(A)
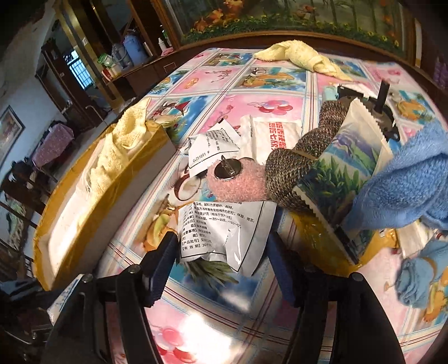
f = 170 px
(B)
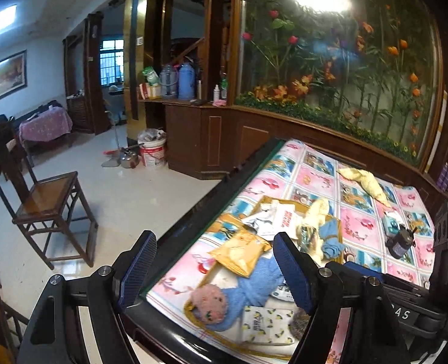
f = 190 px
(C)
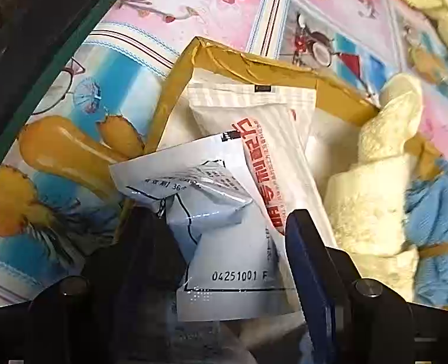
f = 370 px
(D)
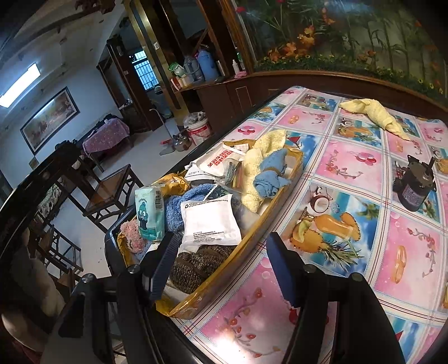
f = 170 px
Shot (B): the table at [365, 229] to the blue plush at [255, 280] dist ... 35.4 centimetres.
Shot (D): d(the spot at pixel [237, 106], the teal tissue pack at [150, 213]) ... 151.5 centimetres.
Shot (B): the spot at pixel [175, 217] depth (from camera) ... 138.5 centimetres.
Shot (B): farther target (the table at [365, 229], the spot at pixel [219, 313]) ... The table at [365, 229].
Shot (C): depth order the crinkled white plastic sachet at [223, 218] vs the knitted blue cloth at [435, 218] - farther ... The knitted blue cloth.
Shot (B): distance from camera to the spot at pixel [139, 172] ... 187.1 centimetres.
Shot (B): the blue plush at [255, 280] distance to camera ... 21.6 centimetres.
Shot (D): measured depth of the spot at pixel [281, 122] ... 41.6 centimetres.
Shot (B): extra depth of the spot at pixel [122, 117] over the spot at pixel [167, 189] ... 173.0 centimetres.
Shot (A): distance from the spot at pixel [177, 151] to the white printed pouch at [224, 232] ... 13.8 centimetres.
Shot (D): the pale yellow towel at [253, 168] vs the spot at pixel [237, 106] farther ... The spot at pixel [237, 106].
